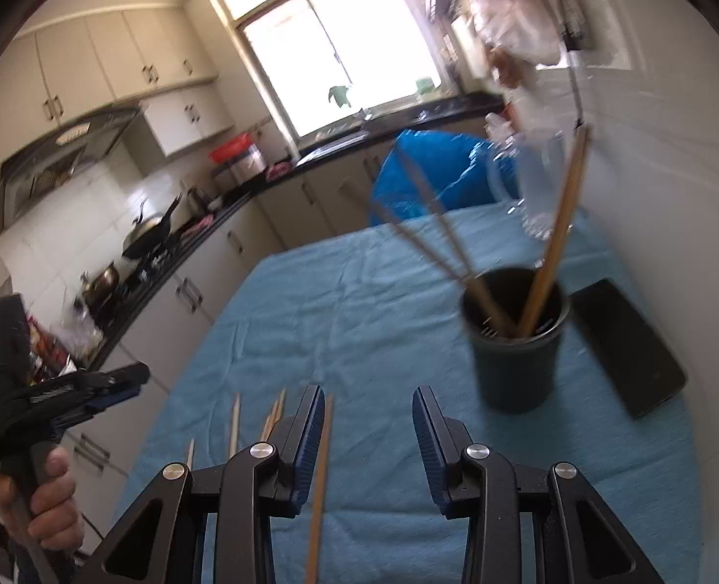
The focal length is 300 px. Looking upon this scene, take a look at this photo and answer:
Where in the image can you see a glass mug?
(538, 183)

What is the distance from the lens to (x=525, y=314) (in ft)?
0.664

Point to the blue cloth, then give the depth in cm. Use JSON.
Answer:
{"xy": [353, 320], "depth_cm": 40.3}

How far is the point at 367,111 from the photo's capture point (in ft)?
5.407

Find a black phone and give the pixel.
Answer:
[626, 344]

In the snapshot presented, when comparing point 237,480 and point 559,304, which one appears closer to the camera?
point 237,480

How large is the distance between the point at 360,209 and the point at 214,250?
78.7cm

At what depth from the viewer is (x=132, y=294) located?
1.039 metres

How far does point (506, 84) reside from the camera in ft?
2.385

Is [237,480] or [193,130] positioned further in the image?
[193,130]

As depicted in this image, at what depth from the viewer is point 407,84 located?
62.70 inches

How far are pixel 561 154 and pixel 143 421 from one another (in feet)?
4.412

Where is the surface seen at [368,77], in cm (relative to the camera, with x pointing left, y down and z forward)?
(-5.1, -142.4, 161.8)

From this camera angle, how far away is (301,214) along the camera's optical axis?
5.498 ft

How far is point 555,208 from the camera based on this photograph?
13.73 inches

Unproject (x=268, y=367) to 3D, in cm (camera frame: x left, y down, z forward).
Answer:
(12.7, 10.4, 39.5)

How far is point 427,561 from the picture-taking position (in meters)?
0.147

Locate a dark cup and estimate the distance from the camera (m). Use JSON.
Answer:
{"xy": [516, 354], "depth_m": 0.166}

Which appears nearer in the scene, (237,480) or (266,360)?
(237,480)

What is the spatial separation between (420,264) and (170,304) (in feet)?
3.481

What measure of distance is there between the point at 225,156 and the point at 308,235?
86.0 cm
